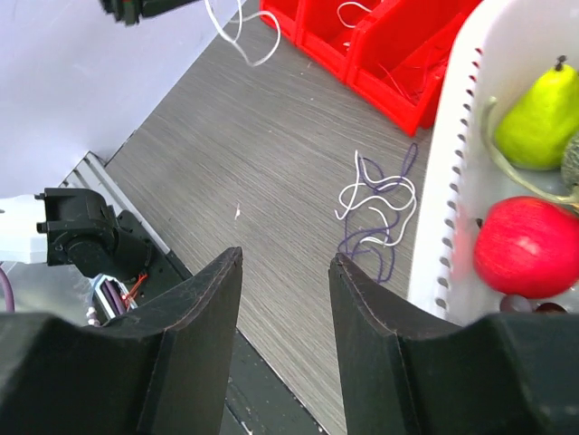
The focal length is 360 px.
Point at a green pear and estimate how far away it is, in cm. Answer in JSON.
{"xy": [538, 113], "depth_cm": 27.9}
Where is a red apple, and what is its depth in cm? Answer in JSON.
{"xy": [529, 244], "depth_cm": 24.4}
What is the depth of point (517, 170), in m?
0.325
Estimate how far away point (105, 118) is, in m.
0.671
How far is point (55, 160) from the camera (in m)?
0.653
